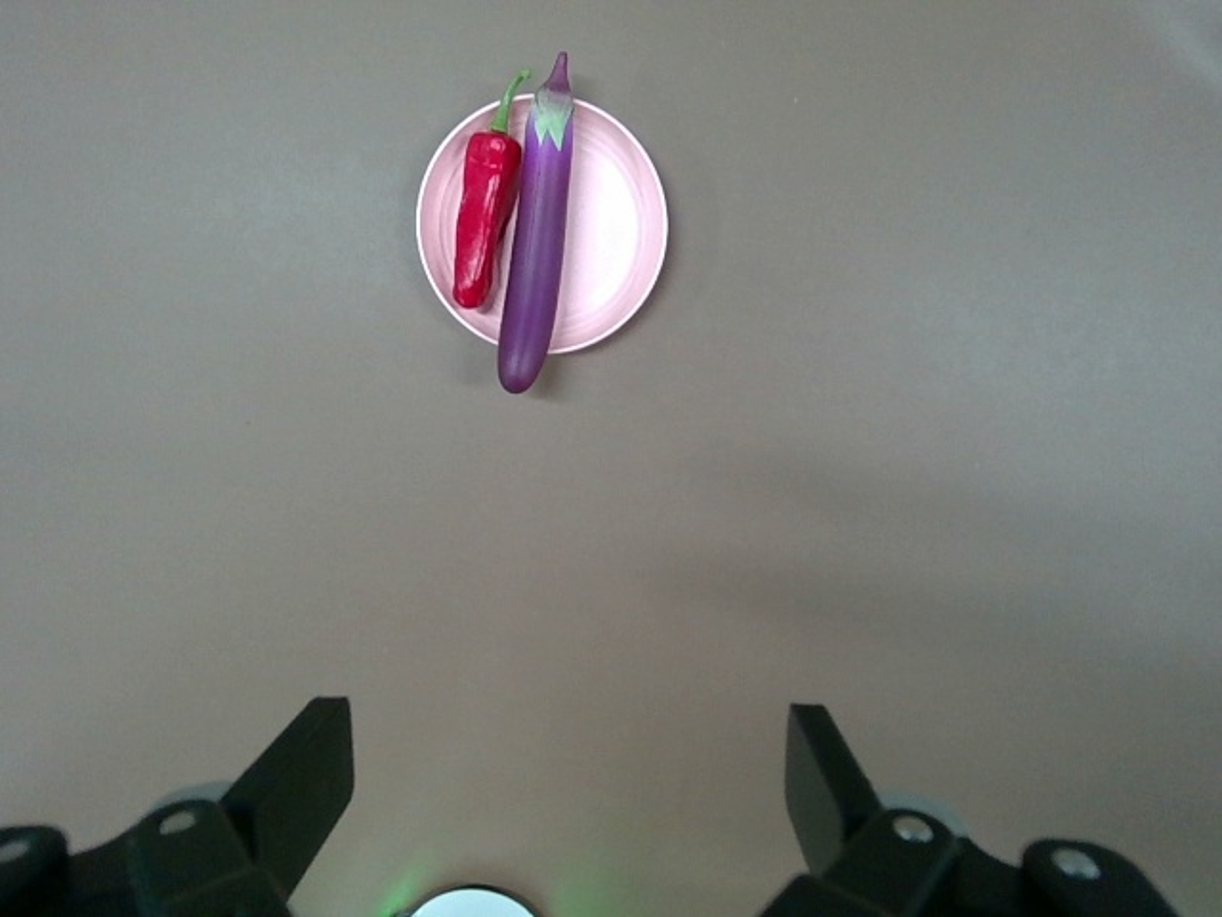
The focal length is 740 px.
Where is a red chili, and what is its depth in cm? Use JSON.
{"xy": [493, 153], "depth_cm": 54.9}
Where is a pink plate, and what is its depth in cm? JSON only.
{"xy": [617, 201], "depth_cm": 59.6}
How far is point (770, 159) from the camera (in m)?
0.599
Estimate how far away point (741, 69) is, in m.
0.587
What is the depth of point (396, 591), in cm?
66.2
